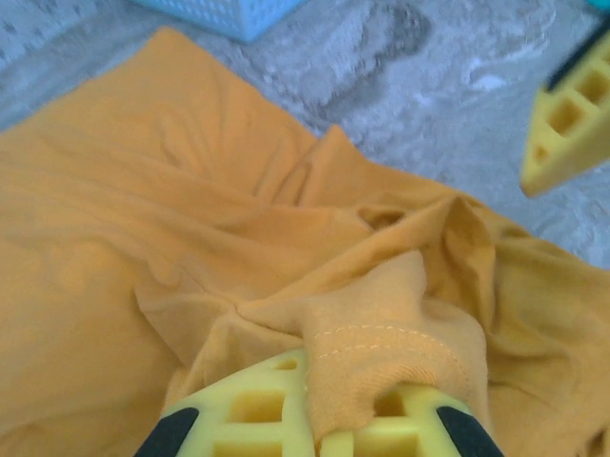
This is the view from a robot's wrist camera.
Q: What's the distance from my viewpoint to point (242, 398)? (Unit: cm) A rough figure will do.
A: It's about 7 centimetres away.
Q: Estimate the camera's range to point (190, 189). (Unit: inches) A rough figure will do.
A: It's roughly 12 inches from the lens.
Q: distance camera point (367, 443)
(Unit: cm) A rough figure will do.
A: About 6 centimetres from the camera.
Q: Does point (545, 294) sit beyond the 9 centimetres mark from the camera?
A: yes
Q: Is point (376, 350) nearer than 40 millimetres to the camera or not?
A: no
